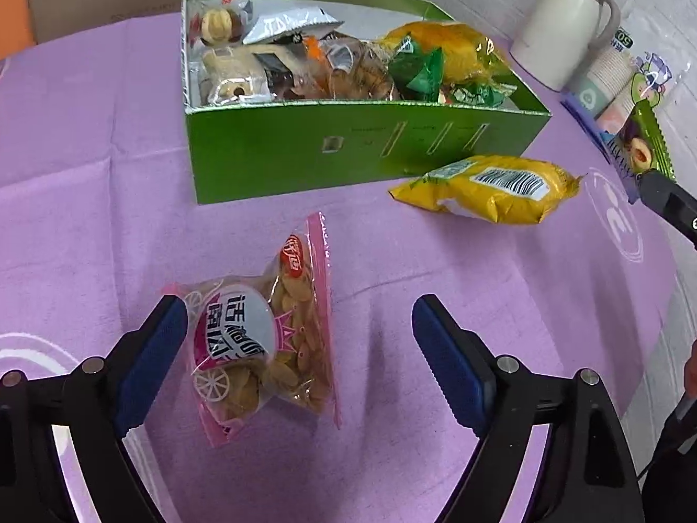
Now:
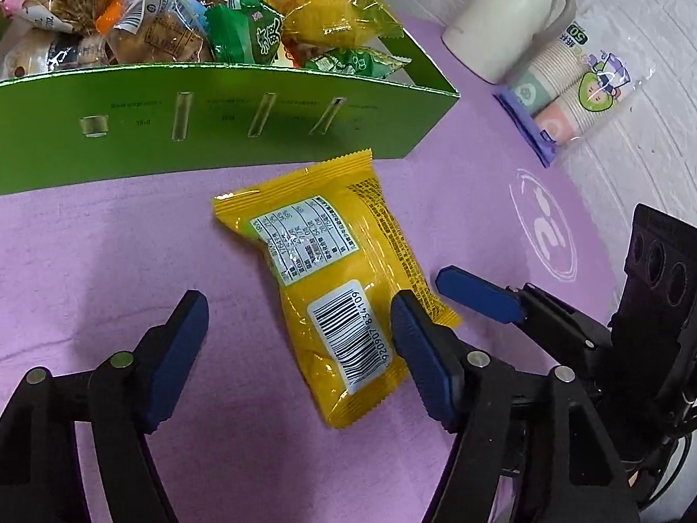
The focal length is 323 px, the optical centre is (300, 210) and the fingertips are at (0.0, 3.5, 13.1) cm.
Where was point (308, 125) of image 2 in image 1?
[463, 143]
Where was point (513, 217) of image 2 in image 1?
[591, 208]
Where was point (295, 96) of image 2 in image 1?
[462, 123]
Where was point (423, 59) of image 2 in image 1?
[523, 87]
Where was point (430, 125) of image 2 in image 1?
[532, 138]
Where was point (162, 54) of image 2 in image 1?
[360, 90]
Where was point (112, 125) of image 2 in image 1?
[345, 144]
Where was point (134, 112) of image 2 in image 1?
[364, 135]
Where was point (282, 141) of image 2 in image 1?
[443, 156]
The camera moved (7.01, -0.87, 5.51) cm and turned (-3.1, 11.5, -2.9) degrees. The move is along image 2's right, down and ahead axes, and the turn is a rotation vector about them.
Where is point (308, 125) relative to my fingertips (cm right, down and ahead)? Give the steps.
Match in image 1: (463, 143)
Lens distortion: too large to triangulate
Depth by eye ≈ 16.4 cm
Right of the camera = (x - centre x) · depth / focal length = (308 - 300) · 16.4 / 323 = 0.4 cm
Down from the camera = (y - centre y) · depth / focal length = (125 - 210) · 16.4 / 323 = -4.3 cm
Offset = (right, down, depth) - fingertips = (0.4, -4.3, 16.4) - (0.0, 3.5, 13.1) = (0.4, -7.8, 3.3) cm
Between the fingers? no
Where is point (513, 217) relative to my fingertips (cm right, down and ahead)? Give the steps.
Match in image 1: (591, 208)
Lens distortion: too large to triangulate
Depth by eye ≈ 26.5 cm
Right of the camera ≈ 20.8 cm
Down from the camera ≈ 0.6 cm
Offset = (right, down, depth) - fingertips = (20.8, 0.6, 26.5) - (0.0, 3.5, 13.1) = (20.8, -2.9, 13.4) cm
Between the fingers? no
